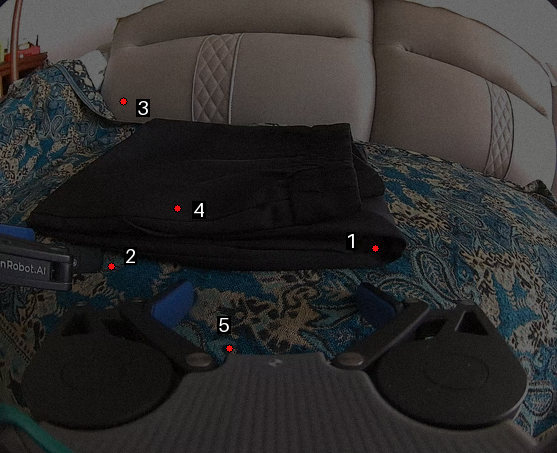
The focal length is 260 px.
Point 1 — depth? roughly 16.9 cm
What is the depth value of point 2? roughly 16.2 cm
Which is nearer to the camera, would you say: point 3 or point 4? point 4
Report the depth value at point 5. roughly 12.5 cm
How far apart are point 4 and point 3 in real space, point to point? roughly 53.5 cm
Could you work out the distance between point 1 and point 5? roughly 11.4 cm
